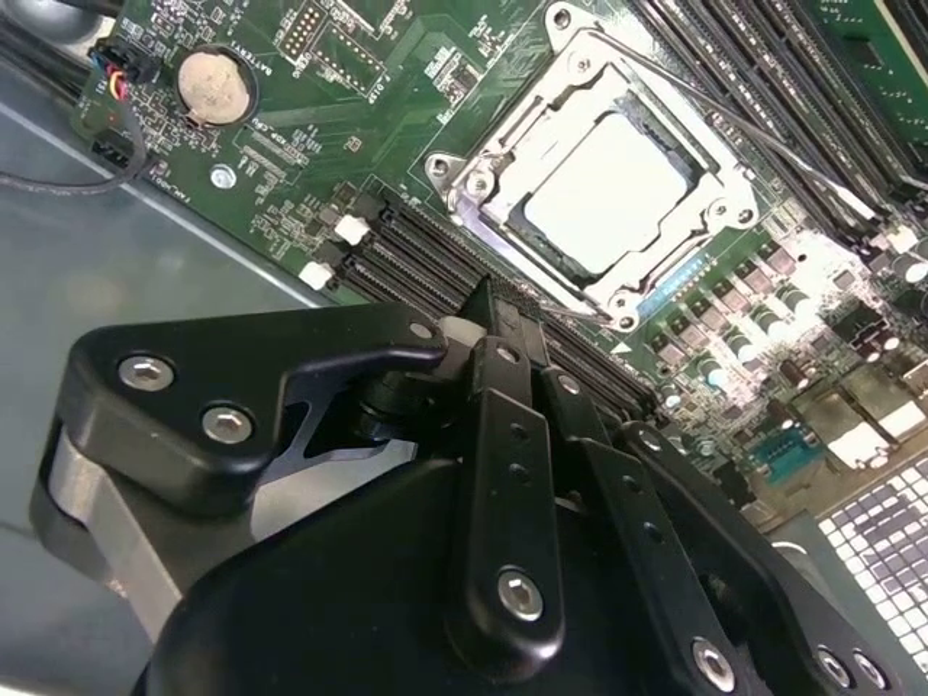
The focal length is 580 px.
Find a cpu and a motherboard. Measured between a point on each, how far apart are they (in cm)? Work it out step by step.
Cpu: at (616, 190), depth ≈ 18.8 cm
Motherboard: at (361, 89), depth ≈ 17.5 cm
Gap in the image plane ≈ 8.6 cm
Depth gap = 18.8 − 17.5 = 1.3 cm
Total distance = √(gap in the image plane² + depth gap²) = √(8.6² + 1.3²) = 8.7 cm
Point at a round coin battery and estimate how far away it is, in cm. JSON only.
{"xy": [218, 81], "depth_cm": 16.6}
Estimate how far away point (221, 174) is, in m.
0.186
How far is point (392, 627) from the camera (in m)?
0.062
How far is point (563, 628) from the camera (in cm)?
6.5
